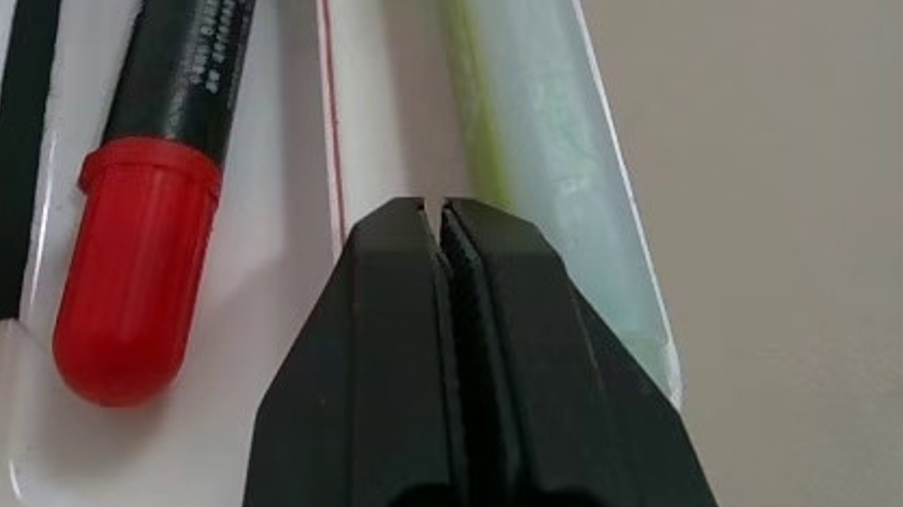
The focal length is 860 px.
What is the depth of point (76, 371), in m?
0.105
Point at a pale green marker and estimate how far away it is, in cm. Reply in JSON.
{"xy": [538, 133], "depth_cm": 11.2}
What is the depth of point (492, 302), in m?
0.073
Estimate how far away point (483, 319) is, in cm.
7.2
